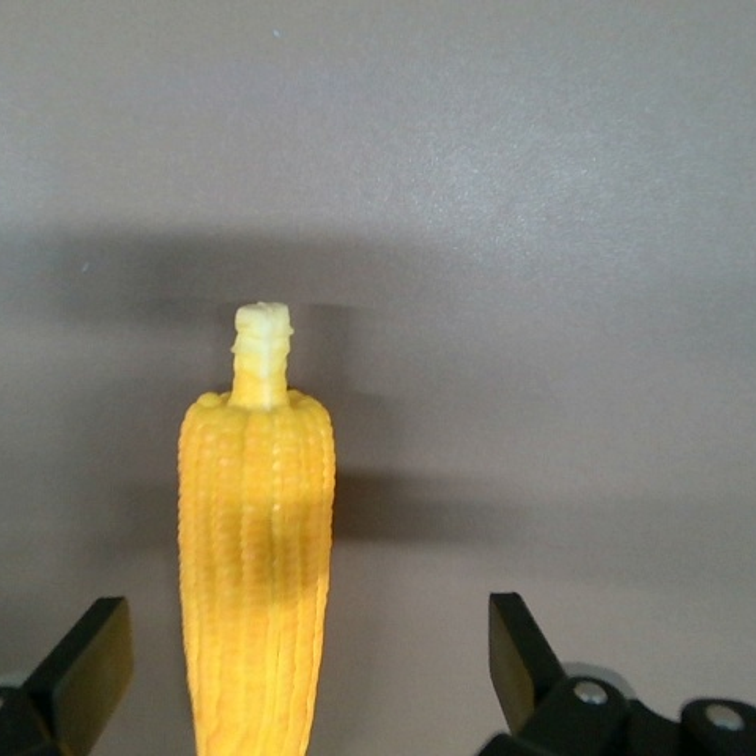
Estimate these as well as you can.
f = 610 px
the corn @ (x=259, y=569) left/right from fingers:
left by 17mm
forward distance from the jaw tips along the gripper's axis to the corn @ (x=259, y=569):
23mm
